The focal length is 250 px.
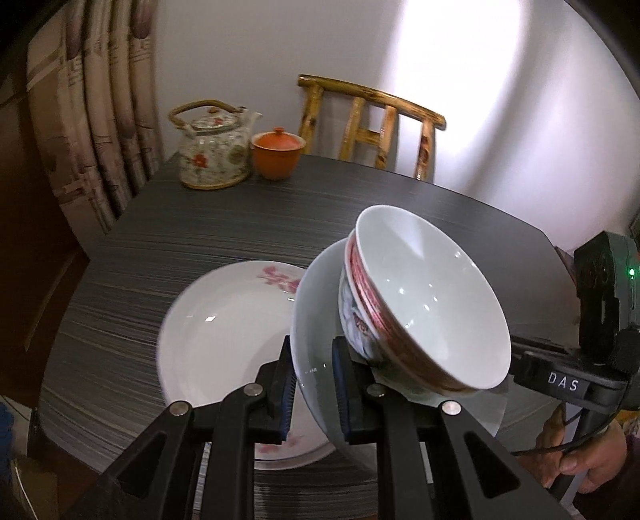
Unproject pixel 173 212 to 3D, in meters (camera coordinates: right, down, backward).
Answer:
(-0.216, -0.094, -0.317)

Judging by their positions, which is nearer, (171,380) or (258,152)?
(171,380)

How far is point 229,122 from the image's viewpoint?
31.8cm

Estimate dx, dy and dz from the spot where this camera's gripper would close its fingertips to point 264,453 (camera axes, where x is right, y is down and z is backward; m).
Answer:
(-0.037, 0.093, -0.008)

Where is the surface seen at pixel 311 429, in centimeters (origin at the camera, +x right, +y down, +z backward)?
(-0.4, 11.8, -16.2)

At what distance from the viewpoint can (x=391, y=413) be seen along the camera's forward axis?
0.213 feet

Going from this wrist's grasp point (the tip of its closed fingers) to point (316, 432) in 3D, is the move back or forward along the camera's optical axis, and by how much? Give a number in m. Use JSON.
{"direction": "forward", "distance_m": 0.030}

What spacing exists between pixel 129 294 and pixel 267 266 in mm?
174

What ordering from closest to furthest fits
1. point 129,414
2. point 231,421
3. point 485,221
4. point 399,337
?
point 231,421
point 399,337
point 129,414
point 485,221

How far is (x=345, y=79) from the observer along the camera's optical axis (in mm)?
497

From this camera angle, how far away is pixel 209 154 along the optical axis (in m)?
0.318

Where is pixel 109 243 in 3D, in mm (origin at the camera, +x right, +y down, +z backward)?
(-301, -45, -259)

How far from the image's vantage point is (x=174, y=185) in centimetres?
36.1

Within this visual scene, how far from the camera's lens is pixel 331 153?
26.66 inches

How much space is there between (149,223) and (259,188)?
7.38 inches

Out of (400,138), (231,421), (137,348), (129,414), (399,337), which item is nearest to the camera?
(231,421)

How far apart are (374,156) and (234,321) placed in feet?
1.993

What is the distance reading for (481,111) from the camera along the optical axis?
476 millimetres

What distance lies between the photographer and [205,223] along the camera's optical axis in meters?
0.314

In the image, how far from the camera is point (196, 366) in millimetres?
187

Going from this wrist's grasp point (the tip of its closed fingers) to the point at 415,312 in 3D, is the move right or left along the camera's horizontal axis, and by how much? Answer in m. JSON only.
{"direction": "right", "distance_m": 0.067}

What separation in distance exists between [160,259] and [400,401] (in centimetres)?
30.2

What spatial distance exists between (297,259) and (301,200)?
0.420 ft

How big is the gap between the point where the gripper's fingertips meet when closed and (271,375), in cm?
4.5

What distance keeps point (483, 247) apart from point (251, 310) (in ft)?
1.501

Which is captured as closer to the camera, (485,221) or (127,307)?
(127,307)

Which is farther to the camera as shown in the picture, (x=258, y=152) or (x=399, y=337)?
(x=258, y=152)
